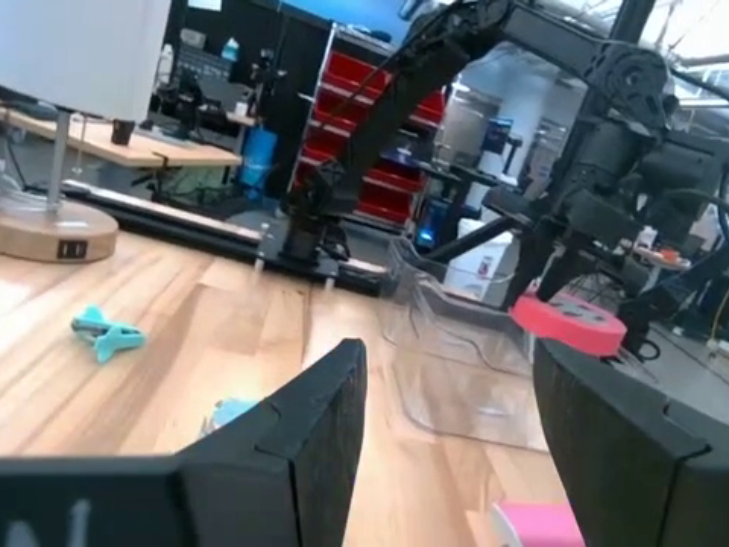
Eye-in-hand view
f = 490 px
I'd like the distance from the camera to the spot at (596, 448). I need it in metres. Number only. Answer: 0.075
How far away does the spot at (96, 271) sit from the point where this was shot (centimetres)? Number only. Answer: 58.4
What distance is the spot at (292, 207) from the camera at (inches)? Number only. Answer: 29.6
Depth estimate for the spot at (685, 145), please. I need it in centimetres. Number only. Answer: 42.8
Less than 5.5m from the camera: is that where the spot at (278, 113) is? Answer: Yep
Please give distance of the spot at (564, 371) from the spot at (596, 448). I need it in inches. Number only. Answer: 0.6
